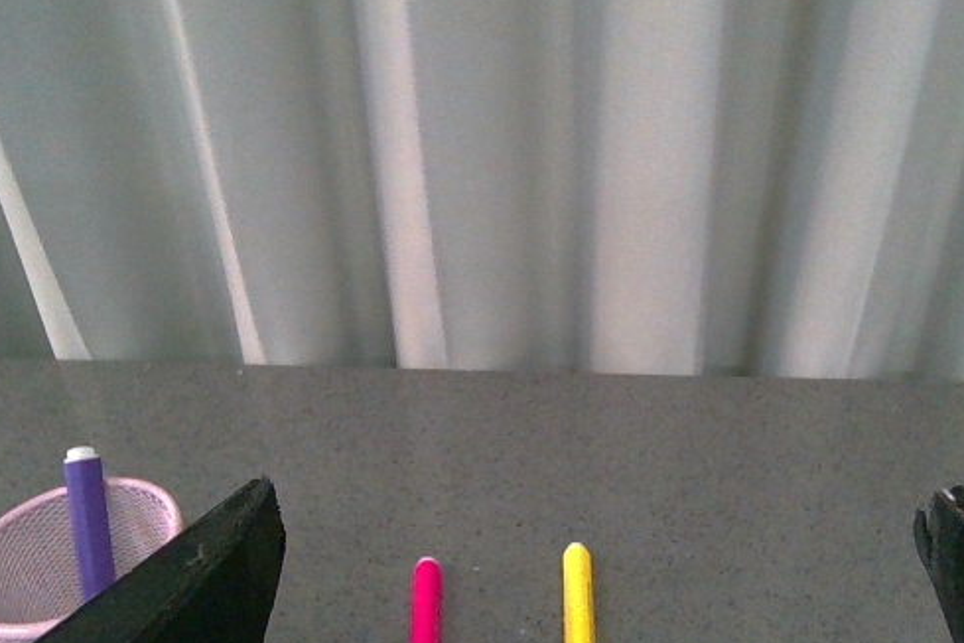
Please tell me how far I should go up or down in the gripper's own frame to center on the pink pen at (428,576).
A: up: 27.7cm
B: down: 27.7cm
B
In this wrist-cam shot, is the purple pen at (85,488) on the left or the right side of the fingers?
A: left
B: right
A
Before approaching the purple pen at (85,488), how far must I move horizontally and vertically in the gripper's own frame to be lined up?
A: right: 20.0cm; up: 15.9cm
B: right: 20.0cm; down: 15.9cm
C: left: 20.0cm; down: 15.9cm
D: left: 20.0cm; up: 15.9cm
C
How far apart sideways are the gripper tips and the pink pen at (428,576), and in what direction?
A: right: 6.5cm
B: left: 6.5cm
B
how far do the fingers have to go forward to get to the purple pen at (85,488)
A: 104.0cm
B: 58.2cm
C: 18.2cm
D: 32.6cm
C
